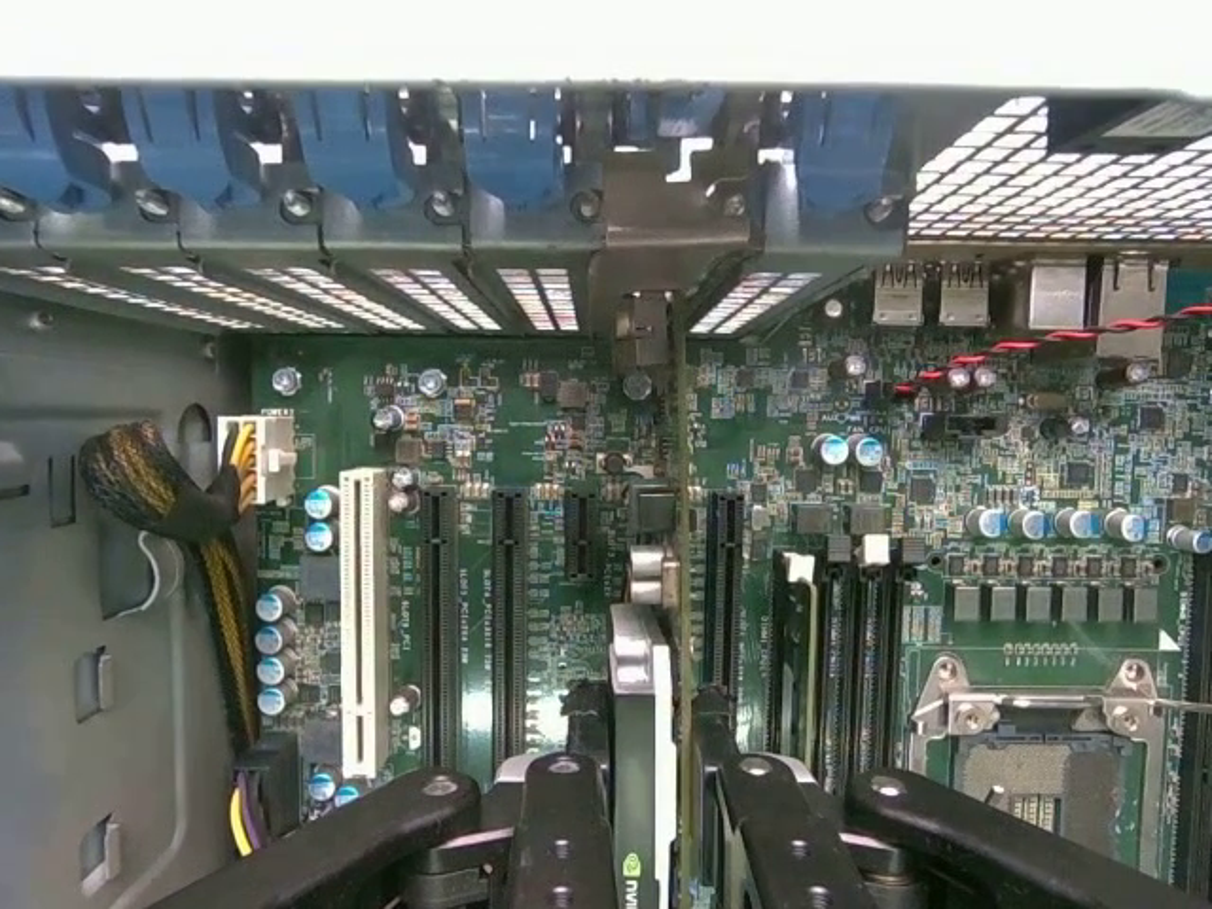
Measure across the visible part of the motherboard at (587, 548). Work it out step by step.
Real span: about 27.6 cm
Endpoints: (260, 525), (1189, 592)
Span in the image = sqrt((1189 - 260)^2 + (592 - 525)^2) = 931 px
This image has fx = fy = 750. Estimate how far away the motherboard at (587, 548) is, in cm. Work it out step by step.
Depth = focal length * real span / span in the image = 750 * 27.6 / 931 = 22.2 cm
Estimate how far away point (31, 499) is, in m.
0.14
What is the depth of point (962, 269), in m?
0.20
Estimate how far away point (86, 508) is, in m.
0.16
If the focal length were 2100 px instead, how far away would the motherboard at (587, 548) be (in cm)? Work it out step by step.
Depth = focal length * real span / span in the image = 2100 * 27.6 / 931 = 62.3 cm
